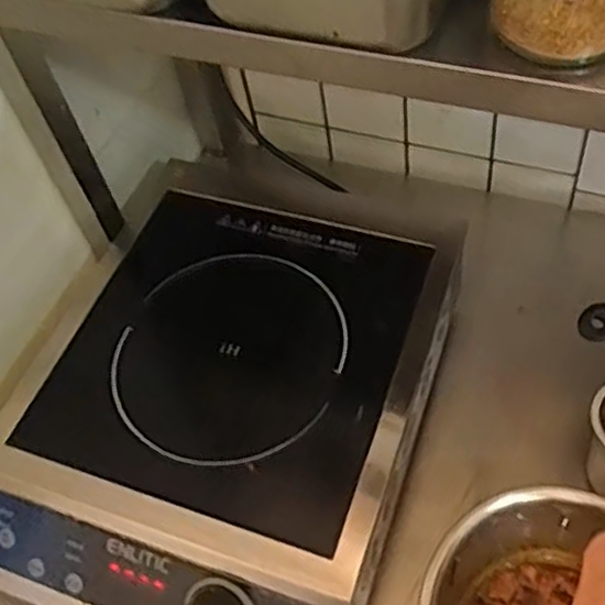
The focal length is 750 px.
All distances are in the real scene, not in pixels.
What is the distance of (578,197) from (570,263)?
0.083 metres

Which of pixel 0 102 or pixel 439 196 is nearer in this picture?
pixel 0 102

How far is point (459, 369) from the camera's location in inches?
29.46

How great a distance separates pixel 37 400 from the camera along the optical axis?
0.652 m

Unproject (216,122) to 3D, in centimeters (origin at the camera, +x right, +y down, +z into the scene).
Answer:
(-10.7, -22.4, 91.3)

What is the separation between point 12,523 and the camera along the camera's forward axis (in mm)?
625

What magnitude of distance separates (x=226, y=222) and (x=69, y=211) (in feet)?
0.515

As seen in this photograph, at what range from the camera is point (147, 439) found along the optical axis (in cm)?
60.7

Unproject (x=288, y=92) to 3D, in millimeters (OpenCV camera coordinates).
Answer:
(-16, -248, 861)

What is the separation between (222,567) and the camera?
1.864 feet

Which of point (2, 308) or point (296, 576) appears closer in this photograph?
point (296, 576)

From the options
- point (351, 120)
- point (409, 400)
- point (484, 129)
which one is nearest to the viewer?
point (409, 400)

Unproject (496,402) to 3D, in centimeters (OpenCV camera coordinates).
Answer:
(18.2, 9.1, 70.8)

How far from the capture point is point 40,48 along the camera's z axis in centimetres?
58.8

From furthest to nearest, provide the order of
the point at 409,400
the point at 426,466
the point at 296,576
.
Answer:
the point at 426,466
the point at 409,400
the point at 296,576

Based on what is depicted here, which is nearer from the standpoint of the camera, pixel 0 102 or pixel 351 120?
pixel 0 102

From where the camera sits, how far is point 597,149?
0.753 meters

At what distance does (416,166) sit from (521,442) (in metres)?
0.361

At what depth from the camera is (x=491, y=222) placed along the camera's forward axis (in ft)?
2.901

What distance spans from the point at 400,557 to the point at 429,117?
17.50 inches

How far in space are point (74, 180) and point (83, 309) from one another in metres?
0.119

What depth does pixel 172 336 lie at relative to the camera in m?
0.671

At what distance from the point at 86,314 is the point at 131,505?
18.2cm
